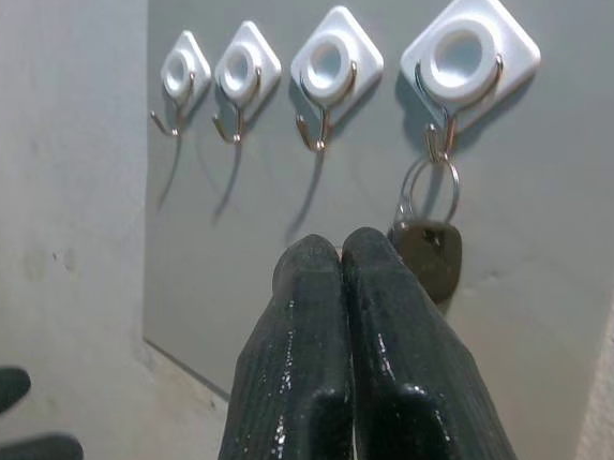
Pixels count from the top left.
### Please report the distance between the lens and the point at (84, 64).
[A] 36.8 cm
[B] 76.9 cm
[A] 36.8 cm

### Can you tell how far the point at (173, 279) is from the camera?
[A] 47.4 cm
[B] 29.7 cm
[B] 29.7 cm

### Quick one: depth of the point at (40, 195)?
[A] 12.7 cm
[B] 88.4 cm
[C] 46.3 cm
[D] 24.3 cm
[C] 46.3 cm

